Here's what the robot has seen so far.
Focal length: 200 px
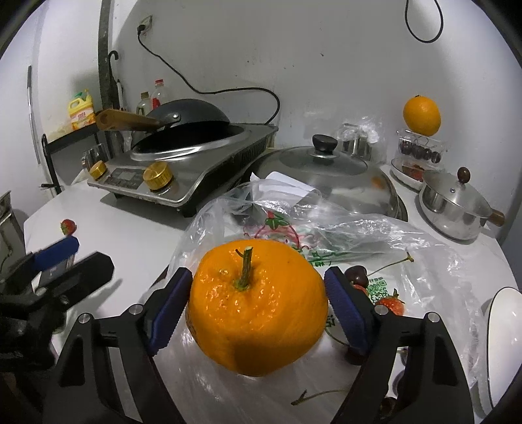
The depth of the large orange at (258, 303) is 3.4 inches.
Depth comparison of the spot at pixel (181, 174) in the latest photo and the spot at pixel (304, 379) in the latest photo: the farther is the spot at pixel (181, 174) in the latest photo.
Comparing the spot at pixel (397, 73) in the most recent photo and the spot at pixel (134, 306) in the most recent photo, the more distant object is the spot at pixel (397, 73) in the most recent photo.
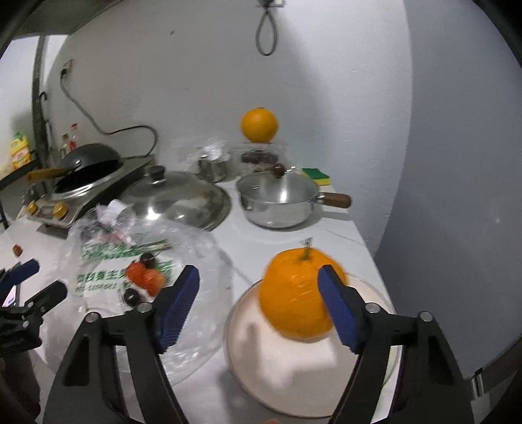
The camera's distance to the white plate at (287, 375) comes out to 5.7 inches.
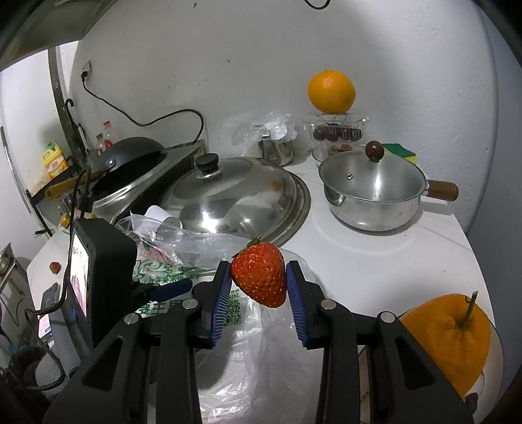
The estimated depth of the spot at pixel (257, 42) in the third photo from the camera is 15.0 inches.
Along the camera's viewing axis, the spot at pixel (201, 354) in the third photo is 6.4 inches out.
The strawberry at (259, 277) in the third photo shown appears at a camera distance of 4.2 inches.
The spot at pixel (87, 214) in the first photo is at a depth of 13.2 inches.
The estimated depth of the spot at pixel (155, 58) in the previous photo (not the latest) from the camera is 18.7 inches.
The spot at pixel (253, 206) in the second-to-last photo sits 14.1 inches from the camera.
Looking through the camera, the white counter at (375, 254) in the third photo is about 8.6 inches away.
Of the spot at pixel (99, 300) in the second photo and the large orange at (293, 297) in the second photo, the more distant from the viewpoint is the spot at pixel (99, 300) in the second photo.
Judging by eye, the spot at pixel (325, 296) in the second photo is 3.9 inches from the camera.
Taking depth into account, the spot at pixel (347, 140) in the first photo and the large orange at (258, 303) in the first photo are 17.1 inches apart.
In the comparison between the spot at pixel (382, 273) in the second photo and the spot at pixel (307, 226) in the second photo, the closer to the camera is the spot at pixel (307, 226) in the second photo.
